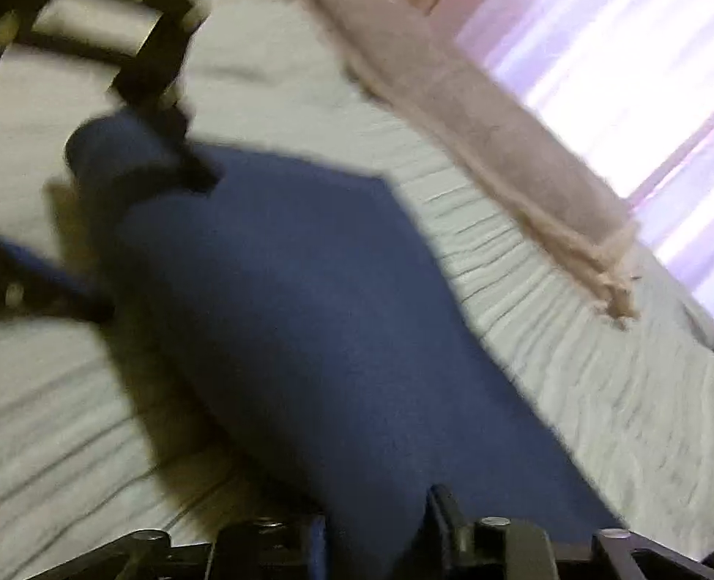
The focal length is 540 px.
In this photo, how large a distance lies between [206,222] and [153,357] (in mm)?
57

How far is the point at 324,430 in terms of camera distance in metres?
0.133

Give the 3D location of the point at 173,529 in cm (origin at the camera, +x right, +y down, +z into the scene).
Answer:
(-6.1, 7.6, 15.4)

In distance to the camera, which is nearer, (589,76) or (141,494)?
(141,494)

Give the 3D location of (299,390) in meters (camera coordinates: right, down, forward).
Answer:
(-0.015, 0.026, 0.139)

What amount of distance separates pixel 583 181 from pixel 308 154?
41.1 centimetres

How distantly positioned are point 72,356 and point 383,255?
0.454 ft

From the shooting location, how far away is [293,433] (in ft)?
0.437

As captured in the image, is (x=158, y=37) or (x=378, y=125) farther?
(x=378, y=125)

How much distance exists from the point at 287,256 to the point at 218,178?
61mm

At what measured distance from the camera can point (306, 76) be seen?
0.586m

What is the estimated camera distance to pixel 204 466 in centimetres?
17.8

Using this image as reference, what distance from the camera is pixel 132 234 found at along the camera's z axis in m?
0.189

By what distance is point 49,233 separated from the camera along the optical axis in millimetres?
213

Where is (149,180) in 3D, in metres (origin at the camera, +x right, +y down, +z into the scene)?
(-0.083, -0.046, 0.201)

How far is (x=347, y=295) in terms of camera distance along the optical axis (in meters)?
0.180

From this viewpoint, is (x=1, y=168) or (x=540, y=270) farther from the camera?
(x=540, y=270)

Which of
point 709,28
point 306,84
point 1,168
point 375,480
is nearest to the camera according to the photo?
point 375,480

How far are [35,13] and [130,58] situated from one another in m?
0.039

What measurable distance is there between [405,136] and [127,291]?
0.470 metres

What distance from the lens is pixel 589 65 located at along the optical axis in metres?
1.430

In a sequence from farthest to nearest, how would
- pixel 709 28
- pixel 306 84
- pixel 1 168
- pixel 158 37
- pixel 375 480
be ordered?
pixel 709 28 > pixel 306 84 > pixel 1 168 > pixel 158 37 > pixel 375 480

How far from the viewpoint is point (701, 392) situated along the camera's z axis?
61.6 centimetres
